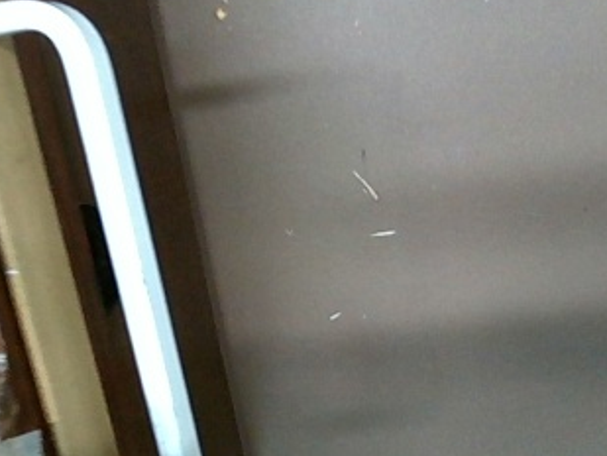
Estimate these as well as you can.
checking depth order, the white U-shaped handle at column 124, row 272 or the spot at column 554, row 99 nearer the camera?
The white U-shaped handle at column 124, row 272

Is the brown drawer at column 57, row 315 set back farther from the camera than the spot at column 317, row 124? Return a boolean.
False

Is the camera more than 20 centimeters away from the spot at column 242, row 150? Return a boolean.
True

